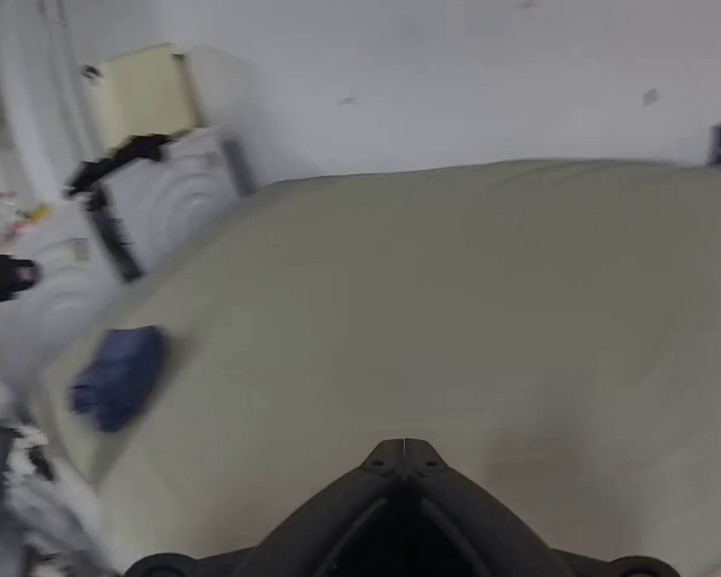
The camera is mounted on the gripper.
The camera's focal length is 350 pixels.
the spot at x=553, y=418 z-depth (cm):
27.3
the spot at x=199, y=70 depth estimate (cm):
132.9
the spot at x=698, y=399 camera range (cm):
21.4
